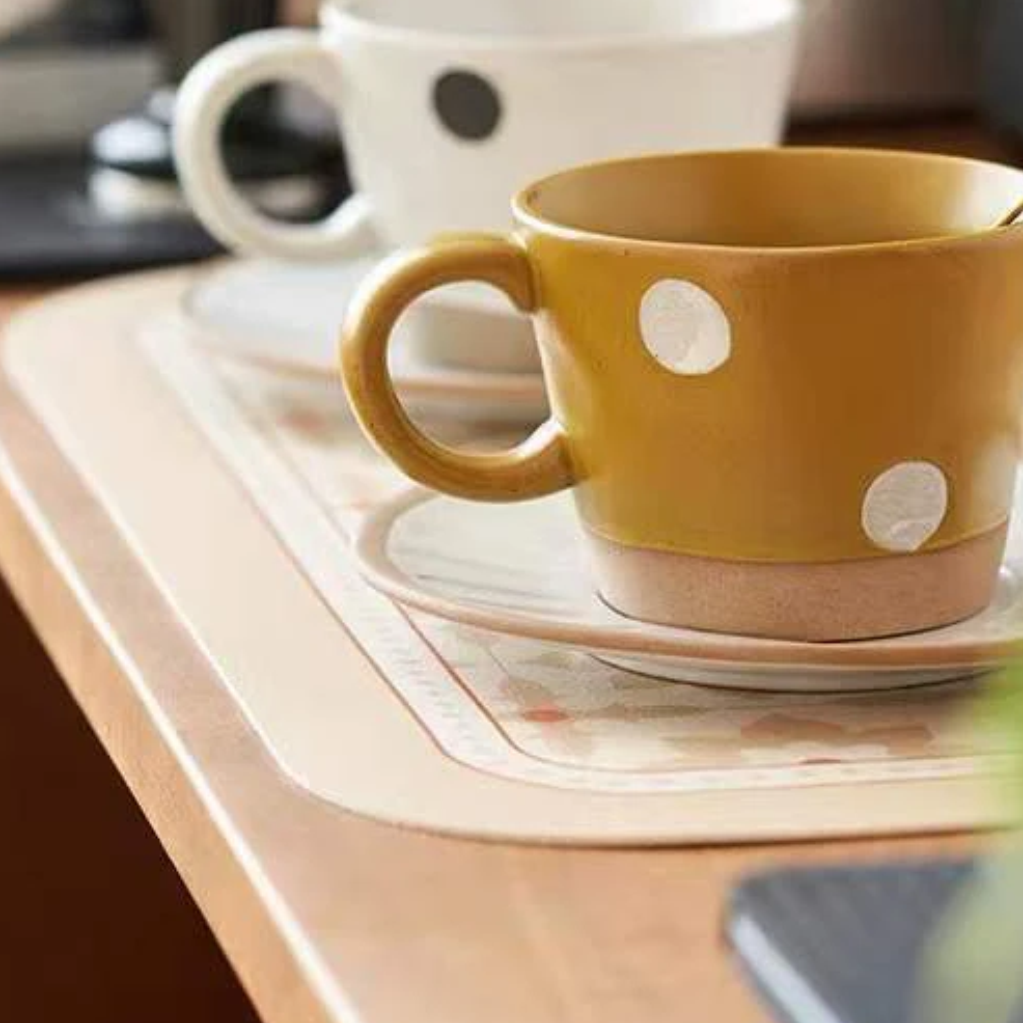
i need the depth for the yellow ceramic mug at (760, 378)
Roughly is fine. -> It's 31 inches away.
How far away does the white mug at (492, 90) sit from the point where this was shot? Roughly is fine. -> It's 38 inches away.
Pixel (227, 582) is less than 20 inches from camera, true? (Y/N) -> N
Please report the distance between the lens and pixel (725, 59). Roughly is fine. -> That's 39 inches.
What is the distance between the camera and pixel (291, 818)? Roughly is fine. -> The camera is 30 inches from pixel (291, 818).
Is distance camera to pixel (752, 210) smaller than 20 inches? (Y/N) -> N
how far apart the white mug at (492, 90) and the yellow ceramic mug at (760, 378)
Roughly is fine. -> Looks like 8 inches.
